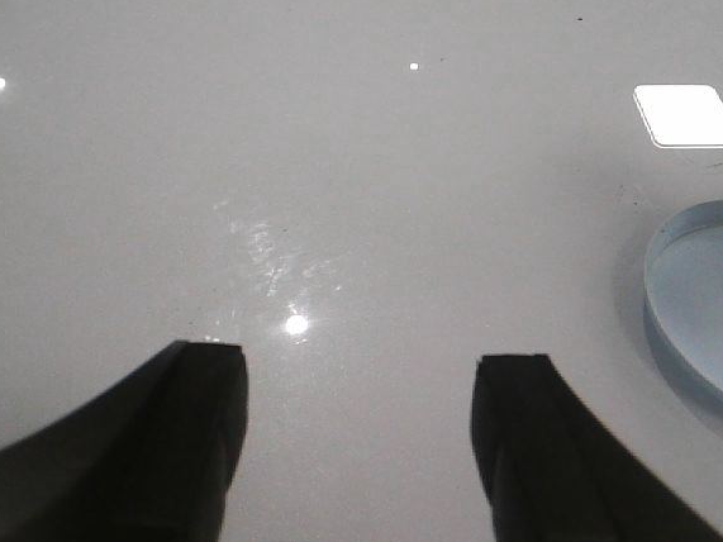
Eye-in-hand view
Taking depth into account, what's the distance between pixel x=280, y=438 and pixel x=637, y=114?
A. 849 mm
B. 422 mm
B.

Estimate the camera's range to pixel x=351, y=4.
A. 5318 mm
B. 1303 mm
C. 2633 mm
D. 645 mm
D.

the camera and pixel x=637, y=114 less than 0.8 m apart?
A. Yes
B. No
A.

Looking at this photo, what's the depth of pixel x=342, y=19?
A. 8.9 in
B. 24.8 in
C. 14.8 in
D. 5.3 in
B.

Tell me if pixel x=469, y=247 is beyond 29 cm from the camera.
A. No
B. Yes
B.

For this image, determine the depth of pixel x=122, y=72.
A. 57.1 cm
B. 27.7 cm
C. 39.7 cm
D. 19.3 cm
A.

